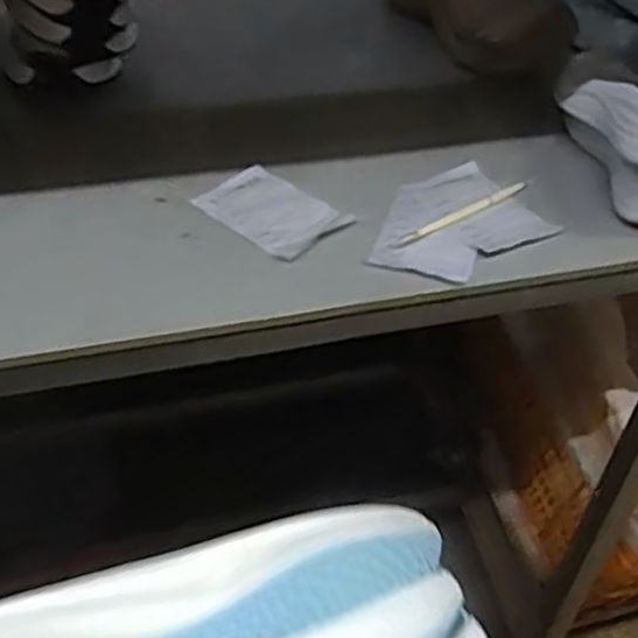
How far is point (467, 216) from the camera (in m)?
0.723
